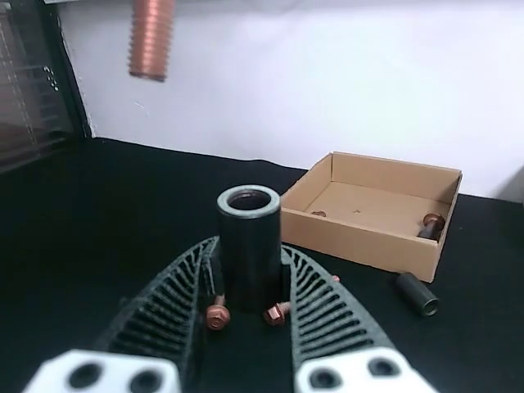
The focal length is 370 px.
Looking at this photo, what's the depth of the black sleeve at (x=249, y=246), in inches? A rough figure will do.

I'd say 4 in.

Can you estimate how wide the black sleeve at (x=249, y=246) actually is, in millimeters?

It's about 19 mm across.

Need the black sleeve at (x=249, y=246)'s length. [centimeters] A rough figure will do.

I'd say 4 cm.

